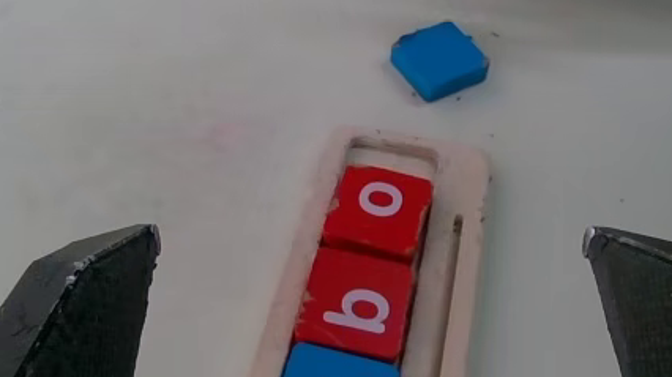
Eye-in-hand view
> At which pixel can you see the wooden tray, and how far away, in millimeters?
(445, 341), 183 millimeters
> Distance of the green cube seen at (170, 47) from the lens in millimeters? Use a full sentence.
There isn't a green cube in this view.
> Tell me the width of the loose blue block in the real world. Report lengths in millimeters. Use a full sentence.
The loose blue block measures 34 millimeters across.
